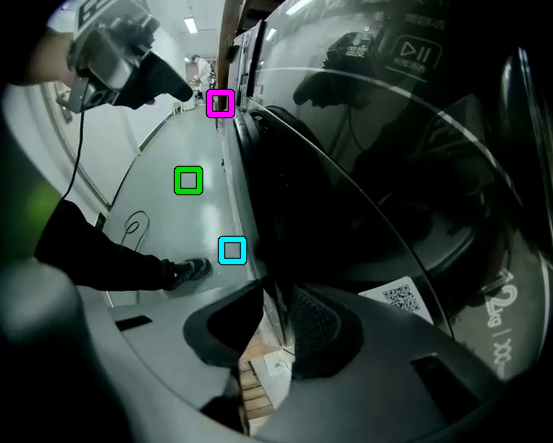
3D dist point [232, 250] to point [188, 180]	81.2 centimeters
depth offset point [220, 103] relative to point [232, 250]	39.6 centimeters
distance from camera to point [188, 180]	102.3 centimeters
